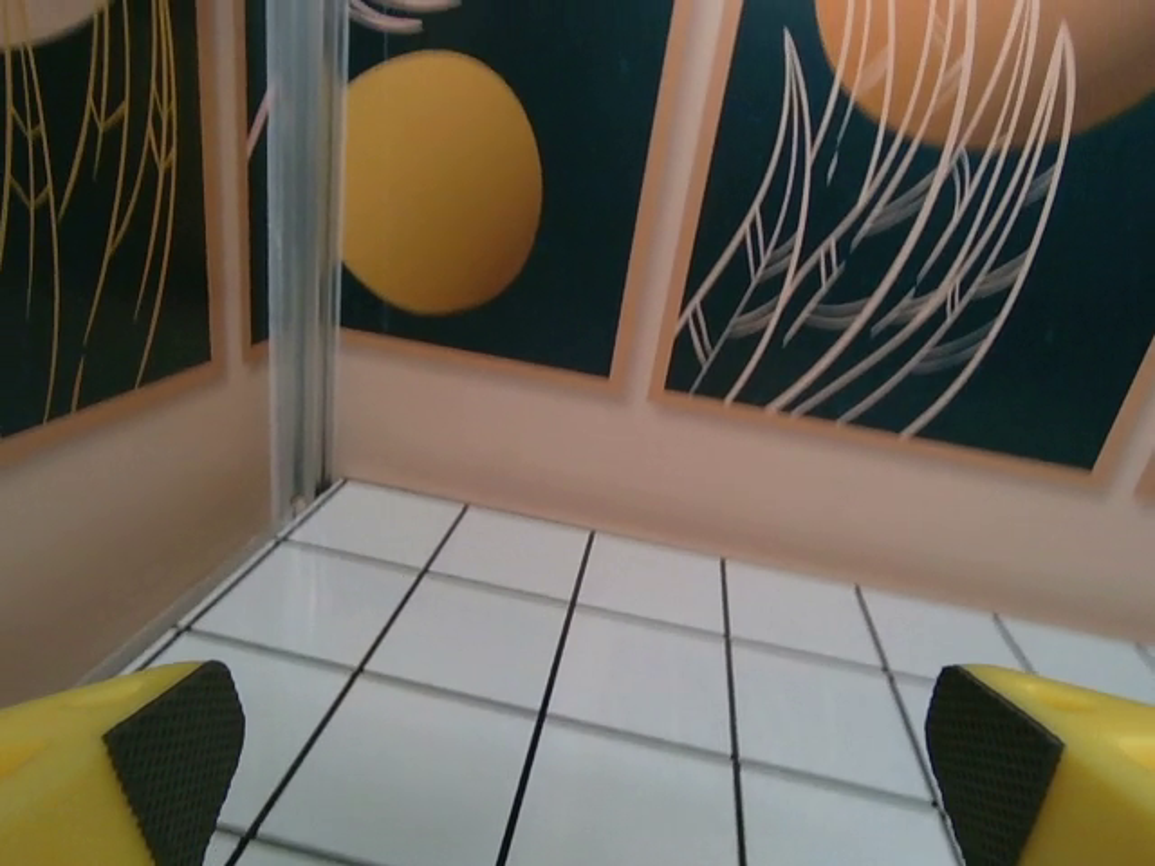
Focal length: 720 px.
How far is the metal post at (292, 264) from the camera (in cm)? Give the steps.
Physical size ~ 5.4 cm
Edges: (267, 264), (340, 264)
Size in the image = 340 - 267 = 73 px
Distance from the camera = focal length * physical size / size in the image = 720 * 5.4 / 73 = 53.3 cm
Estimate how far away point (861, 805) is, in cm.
34.0
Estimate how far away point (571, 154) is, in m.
0.49
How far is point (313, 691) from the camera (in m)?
0.36
